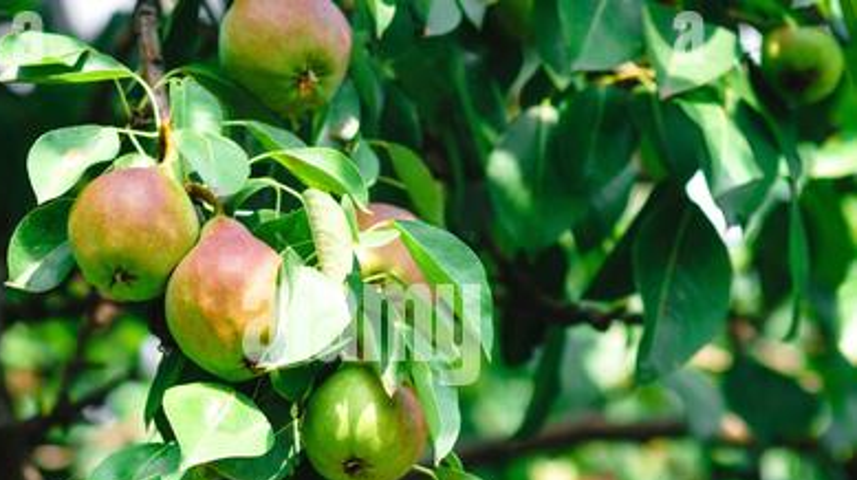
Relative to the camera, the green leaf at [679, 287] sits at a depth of 1.42 m.
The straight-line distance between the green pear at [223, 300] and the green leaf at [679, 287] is 0.38 m.
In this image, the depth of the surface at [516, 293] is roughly 1.65 m.
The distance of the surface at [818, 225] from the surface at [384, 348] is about 0.53 m.
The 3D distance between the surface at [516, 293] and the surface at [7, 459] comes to 0.38 m.
